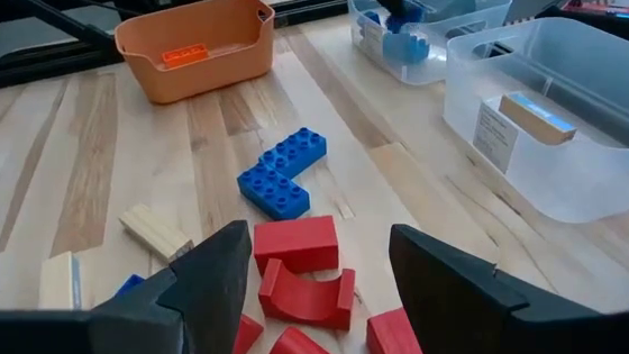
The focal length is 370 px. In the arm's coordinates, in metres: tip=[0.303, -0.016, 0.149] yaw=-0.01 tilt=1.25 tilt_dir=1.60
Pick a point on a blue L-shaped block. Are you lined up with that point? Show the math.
Blue L-shaped block: at (282, 173)
Going straight down, the gripper lands: below the image
Offset right in the image ≈ -0.036 m
Offset up in the image ≈ 0.197 m
Image right, in the arm's axes = (cos(yaw), sin(yaw)) = (cos(-0.01), sin(-0.01)) = (1.000, -0.010)
Image up, in the arm's axes = (-sin(yaw), cos(yaw)) = (0.010, 1.000)
Move = offset right × image right + offset up × image up = -0.036 × (1.000, -0.010) + 0.197 × (0.010, 1.000) = (-0.034, 0.197) m
Target = tip + move = (0.303, -0.016) + (-0.034, 0.197) = (0.269, 0.181) m
Length of the move = √((-0.034)² + 0.197²) = 0.200 m
Lined up (within 0.02 m)? 0.200 ≥ 0.02, so no
